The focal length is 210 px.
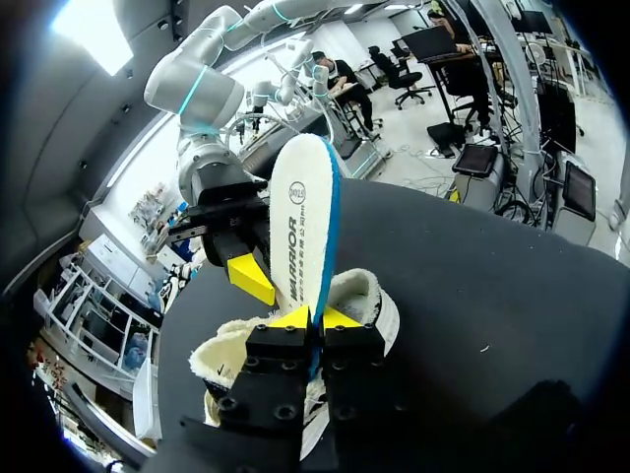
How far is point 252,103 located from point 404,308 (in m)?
1.440

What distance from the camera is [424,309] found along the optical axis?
0.521ft

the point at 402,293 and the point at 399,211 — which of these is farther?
the point at 399,211

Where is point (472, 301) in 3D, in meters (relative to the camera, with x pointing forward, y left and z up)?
(0.134, -0.133, -0.059)

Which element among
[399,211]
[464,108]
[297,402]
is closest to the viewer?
[297,402]

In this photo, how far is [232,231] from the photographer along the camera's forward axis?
0.173 meters

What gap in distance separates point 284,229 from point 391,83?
3644 millimetres

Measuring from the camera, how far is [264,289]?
0.131m

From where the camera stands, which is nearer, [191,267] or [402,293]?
[402,293]

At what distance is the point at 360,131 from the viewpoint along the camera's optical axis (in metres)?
2.343

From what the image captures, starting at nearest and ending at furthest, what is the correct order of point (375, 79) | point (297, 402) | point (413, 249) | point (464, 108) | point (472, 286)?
point (297, 402) < point (472, 286) < point (413, 249) < point (464, 108) < point (375, 79)

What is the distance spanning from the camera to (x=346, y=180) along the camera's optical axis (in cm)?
39.5

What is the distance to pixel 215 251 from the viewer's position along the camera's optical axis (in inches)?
8.25

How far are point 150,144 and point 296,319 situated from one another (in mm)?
5020

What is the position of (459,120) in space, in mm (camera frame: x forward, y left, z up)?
(1579, -1496, 1167)

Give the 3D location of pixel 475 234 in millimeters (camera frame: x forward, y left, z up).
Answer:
(169, -164, -3)

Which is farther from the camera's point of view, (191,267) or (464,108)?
(464,108)

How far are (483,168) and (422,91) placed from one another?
2992mm

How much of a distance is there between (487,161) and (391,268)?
92.0 cm

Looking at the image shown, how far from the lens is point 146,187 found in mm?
3348

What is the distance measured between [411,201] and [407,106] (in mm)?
3349

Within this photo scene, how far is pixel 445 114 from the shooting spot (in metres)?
1.884

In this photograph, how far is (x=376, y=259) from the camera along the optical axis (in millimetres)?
231
